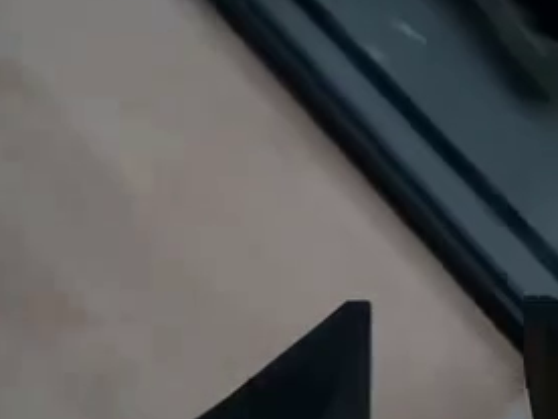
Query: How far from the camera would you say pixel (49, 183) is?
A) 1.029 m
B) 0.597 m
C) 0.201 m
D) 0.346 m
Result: D
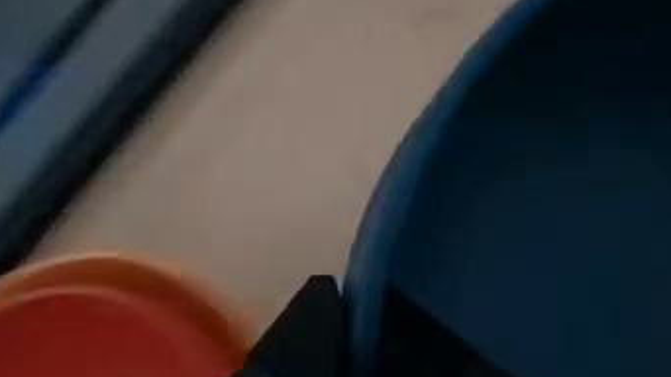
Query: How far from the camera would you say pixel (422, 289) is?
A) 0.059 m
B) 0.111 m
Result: B
